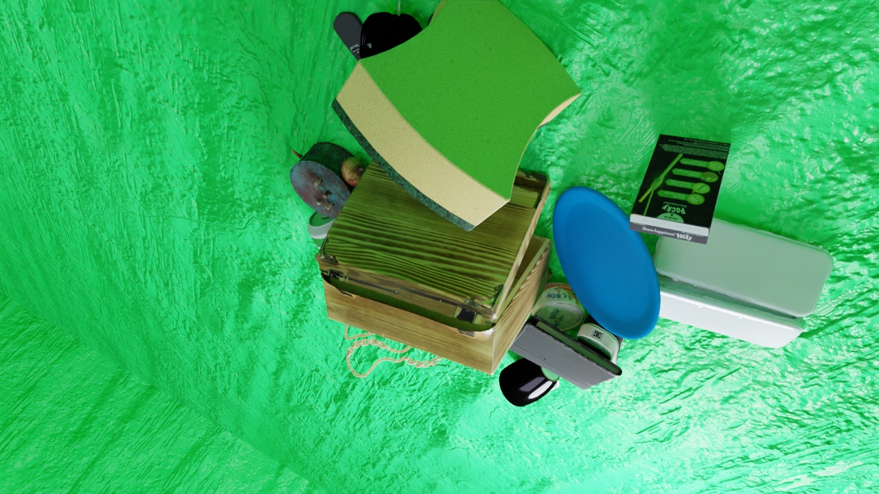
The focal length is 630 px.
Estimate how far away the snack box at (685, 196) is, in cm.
71.2
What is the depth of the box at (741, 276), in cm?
82.4
